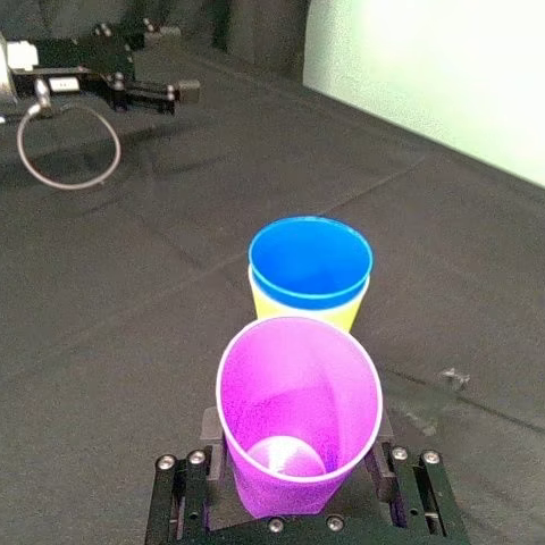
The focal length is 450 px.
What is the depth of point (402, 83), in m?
0.85
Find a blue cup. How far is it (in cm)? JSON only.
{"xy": [310, 261], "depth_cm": 26.7}
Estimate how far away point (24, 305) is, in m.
0.33
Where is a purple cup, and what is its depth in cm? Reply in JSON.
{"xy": [298, 385], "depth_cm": 18.8}
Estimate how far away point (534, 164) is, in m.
0.71
